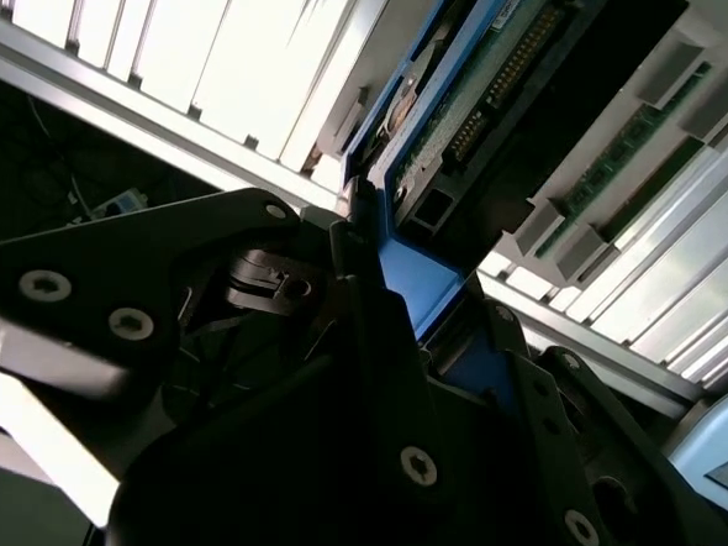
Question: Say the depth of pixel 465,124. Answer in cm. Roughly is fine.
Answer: I'd estimate 12cm.

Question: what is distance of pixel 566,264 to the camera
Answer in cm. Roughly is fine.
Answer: That's 33cm.

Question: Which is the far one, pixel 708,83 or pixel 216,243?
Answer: My answer is pixel 708,83.

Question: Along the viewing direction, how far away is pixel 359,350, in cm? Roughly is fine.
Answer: Maybe 8cm.

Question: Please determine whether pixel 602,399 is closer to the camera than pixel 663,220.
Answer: Yes.

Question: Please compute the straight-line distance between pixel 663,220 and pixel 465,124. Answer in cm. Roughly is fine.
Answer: They're about 27cm apart.

